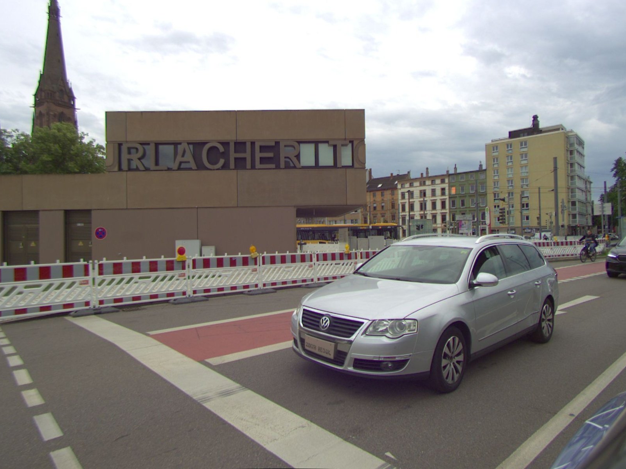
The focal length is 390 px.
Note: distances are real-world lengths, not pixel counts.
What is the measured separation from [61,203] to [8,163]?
2205 inches

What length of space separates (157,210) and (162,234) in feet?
3.87

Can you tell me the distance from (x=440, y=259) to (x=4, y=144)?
77.7 metres

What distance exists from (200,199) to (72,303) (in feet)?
37.9

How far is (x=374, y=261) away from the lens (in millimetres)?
5451

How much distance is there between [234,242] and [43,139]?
56089 millimetres

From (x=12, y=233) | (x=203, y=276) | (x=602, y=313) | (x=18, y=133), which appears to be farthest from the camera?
(x=18, y=133)

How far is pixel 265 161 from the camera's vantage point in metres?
19.3

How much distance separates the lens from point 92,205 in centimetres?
1823

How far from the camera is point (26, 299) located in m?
8.98

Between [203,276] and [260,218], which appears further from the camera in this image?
[260,218]

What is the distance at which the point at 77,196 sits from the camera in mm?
18160

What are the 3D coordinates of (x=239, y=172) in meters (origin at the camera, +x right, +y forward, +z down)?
(-3.64, 18.89, -2.93)

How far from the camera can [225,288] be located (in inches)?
396

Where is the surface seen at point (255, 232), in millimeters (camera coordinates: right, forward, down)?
(-2848, 18969, -95)

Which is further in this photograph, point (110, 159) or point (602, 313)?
point (110, 159)

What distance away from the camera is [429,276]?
231 inches

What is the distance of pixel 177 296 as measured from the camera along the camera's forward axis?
30.0 ft

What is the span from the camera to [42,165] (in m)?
60.3

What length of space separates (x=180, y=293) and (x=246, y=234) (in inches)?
387

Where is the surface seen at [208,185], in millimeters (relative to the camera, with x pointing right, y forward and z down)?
(-5145, 18751, -2335)

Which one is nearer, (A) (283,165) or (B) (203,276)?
(B) (203,276)

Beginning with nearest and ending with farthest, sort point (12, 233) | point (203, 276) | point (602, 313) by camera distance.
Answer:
1. point (602, 313)
2. point (203, 276)
3. point (12, 233)
